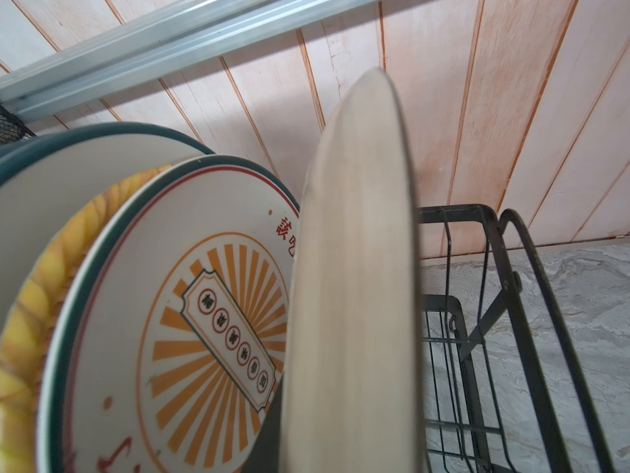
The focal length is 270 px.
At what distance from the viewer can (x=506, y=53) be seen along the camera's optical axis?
0.225m

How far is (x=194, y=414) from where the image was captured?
72 mm

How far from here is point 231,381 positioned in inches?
5.33

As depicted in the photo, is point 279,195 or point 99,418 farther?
point 279,195

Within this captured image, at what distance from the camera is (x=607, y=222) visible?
377mm

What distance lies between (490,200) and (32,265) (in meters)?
0.429

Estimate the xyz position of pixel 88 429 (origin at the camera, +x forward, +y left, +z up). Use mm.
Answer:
(73, 63, -50)

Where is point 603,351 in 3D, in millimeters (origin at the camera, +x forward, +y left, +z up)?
(323, -344, -129)

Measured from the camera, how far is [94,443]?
0.074 metres

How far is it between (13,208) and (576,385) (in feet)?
0.692

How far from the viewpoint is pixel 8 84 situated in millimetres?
214

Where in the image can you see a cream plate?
(352, 306)

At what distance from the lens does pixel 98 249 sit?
0.076m

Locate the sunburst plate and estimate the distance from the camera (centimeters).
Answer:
(205,327), 12.4 centimeters

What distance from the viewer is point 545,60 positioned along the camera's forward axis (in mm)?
228

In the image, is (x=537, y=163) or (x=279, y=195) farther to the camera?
(x=537, y=163)

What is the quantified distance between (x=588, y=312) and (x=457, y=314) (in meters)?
0.174

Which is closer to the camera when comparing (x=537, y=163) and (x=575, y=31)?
(x=575, y=31)

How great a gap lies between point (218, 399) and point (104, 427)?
0.105 ft
